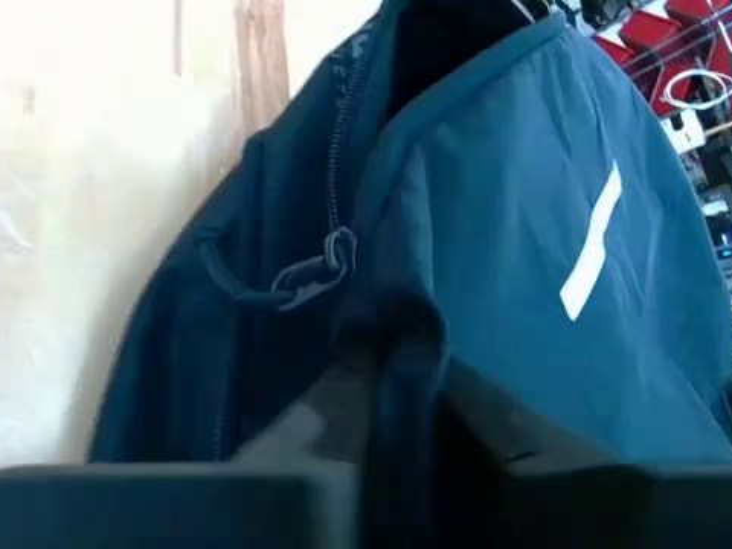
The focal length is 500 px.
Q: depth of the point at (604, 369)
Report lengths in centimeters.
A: 17.9 centimeters
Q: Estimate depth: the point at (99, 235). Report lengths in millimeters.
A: 156 millimeters
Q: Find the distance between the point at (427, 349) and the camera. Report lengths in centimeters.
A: 8.8 centimeters
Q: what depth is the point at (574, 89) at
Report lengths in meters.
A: 0.192 meters
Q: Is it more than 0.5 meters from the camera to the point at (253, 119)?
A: no
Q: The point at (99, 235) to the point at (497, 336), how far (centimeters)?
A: 12.7 centimeters
